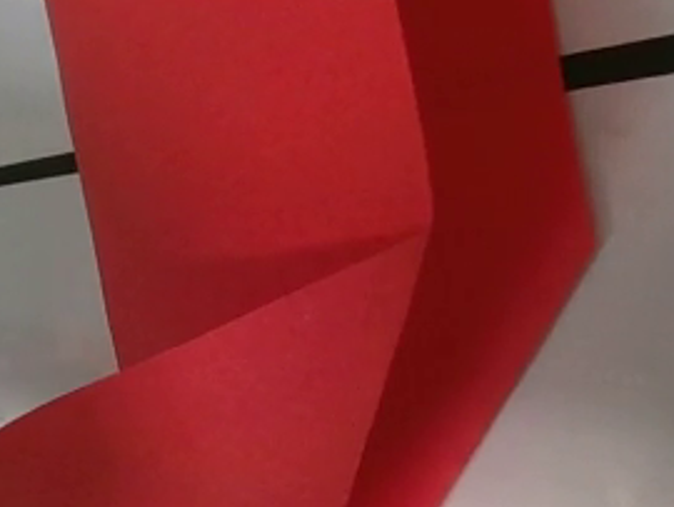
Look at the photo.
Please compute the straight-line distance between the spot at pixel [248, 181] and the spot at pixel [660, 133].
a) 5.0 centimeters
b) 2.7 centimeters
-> a
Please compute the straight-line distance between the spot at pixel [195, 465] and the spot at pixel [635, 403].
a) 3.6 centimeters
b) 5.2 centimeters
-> b
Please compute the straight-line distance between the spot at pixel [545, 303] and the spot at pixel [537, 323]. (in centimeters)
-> 0.3 centimeters
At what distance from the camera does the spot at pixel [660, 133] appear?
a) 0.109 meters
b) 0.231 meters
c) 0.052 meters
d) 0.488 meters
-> a
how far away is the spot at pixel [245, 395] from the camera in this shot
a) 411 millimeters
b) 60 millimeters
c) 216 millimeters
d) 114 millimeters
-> d
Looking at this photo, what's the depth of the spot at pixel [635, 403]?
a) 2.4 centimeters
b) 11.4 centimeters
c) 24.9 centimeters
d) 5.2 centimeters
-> b
